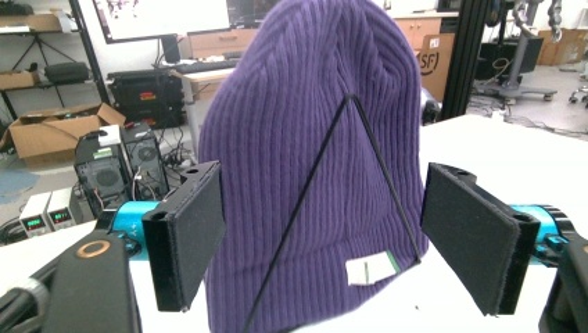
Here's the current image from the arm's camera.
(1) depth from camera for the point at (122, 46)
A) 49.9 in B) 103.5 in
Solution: B
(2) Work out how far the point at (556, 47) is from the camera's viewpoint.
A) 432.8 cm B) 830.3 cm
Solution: A
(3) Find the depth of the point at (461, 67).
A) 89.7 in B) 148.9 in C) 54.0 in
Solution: C
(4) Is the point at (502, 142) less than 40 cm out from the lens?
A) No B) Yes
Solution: A
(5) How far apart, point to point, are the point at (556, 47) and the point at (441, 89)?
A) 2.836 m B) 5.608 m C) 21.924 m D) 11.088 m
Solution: A
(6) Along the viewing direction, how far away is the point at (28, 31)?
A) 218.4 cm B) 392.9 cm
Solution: A
